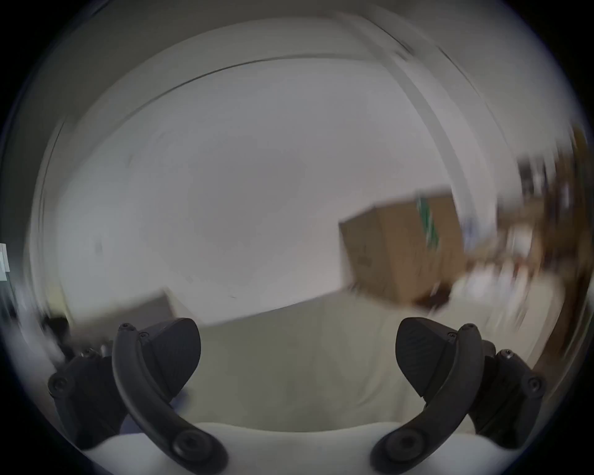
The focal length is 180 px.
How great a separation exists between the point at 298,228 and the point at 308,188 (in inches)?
12.58

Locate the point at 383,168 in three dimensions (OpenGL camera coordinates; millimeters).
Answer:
(744, 601, -1320)

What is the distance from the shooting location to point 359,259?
1.042m

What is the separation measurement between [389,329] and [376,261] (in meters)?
0.357

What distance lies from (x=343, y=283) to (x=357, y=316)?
525mm

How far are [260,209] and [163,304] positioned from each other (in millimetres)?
1110

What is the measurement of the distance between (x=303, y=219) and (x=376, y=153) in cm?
88.8

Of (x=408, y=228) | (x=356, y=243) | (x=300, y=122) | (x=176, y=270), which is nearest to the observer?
(x=408, y=228)

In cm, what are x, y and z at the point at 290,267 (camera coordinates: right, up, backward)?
(-4.8, -21.4, -125.8)

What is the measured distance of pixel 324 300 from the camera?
1.120 m

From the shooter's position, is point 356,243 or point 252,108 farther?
point 252,108

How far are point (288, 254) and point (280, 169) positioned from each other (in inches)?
26.03

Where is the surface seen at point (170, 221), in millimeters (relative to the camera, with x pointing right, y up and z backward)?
(-1071, 141, -1238)

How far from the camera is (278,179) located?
4.245 ft

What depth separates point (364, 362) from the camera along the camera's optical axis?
41.9 cm

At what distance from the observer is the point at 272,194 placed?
4.215 feet

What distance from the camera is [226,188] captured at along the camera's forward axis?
1.274m

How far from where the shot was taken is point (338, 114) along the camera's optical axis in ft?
4.416

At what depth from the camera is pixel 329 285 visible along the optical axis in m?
1.258

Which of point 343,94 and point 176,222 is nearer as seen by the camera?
point 176,222

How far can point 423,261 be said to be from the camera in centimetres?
67.0

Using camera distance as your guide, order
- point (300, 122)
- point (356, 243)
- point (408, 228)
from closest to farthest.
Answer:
point (408, 228) → point (356, 243) → point (300, 122)

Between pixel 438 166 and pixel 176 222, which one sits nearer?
pixel 176 222
